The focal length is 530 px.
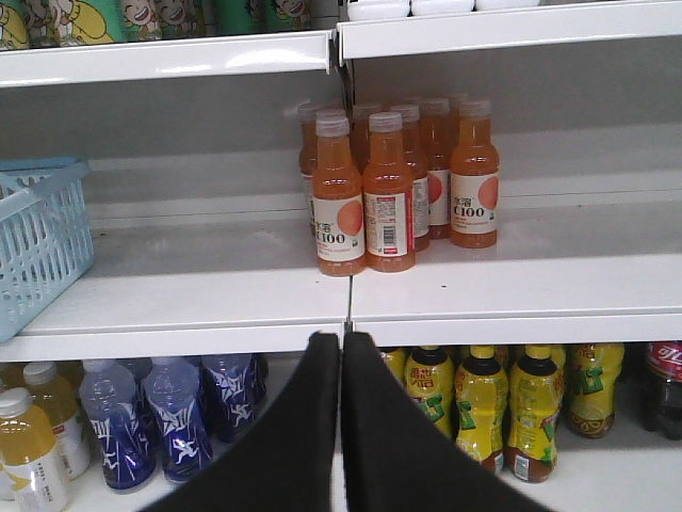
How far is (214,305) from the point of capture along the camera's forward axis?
628 mm

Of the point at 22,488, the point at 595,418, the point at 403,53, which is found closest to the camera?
the point at 403,53

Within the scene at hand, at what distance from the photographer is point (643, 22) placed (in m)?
0.44

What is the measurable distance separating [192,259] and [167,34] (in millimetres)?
302

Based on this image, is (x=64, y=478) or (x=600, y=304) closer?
(x=600, y=304)

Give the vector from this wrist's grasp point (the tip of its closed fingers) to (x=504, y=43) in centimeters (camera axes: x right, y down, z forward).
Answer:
(14.2, -19.9, 33.0)

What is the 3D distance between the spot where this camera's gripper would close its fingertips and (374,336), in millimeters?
464

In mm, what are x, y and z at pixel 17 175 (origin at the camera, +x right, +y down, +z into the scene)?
(-444, -91, 735)

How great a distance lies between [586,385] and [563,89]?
0.44 m

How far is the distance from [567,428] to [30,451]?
74.2 cm

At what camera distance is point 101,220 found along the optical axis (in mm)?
912

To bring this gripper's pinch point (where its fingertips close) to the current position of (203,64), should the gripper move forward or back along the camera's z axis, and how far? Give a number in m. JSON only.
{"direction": "forward", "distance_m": 0.349}

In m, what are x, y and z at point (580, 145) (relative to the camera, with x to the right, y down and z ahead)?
(0.378, -0.150, 0.826)

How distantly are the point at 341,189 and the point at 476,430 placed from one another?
36.1cm

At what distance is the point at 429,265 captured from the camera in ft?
2.26

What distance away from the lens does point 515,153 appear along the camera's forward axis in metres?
0.84

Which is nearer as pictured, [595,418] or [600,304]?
[600,304]

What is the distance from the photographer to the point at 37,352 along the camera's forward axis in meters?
0.60

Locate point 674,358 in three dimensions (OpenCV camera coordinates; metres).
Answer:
(0.460, 0.161, 0.724)

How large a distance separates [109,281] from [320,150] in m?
0.34

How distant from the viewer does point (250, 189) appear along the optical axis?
88.0cm

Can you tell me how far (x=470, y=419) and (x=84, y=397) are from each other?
512 mm

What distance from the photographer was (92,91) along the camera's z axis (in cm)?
83.5

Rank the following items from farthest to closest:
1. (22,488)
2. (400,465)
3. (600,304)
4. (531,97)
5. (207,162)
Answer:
(207,162) → (531,97) → (22,488) → (600,304) → (400,465)

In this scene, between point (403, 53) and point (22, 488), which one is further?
point (22, 488)

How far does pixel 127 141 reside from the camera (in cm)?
86.5

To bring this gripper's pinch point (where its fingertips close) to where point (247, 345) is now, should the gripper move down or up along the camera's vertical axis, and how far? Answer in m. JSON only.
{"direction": "down", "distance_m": 0.085}
